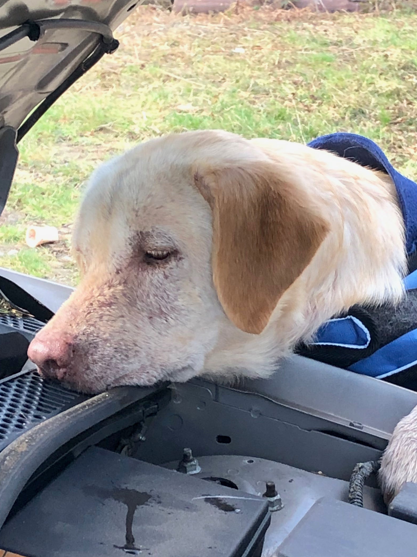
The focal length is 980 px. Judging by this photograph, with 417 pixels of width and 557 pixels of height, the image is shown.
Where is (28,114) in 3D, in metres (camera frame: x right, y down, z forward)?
(-0.40, -0.37, 2.23)

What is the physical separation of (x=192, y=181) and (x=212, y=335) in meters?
0.39

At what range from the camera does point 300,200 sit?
224cm

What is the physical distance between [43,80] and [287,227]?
24.0 inches

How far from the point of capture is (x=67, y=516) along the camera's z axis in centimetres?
130

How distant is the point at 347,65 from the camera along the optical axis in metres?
8.91

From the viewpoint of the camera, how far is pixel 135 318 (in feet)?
7.20

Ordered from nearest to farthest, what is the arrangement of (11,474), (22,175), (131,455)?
(11,474)
(131,455)
(22,175)

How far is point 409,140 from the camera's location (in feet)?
24.9

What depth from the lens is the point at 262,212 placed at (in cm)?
220

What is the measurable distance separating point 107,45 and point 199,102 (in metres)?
6.05

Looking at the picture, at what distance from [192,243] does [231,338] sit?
0.26 m

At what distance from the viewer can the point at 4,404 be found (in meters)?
1.54

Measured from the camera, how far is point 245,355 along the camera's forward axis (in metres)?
2.12

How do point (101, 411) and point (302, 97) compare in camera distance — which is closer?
point (101, 411)

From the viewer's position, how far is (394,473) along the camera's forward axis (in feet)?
5.77

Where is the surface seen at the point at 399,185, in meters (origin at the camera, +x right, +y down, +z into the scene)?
(0.49, -0.24, 2.54)

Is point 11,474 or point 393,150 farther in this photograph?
point 393,150

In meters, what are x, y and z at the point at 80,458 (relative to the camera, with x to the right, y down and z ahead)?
(-0.19, 0.27, 1.47)

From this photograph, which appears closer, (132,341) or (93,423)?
(93,423)

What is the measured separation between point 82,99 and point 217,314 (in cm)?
655

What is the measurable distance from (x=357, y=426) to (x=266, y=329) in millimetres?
360

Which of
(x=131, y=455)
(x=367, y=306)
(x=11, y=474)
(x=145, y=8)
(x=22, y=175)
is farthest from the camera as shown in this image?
(x=145, y=8)
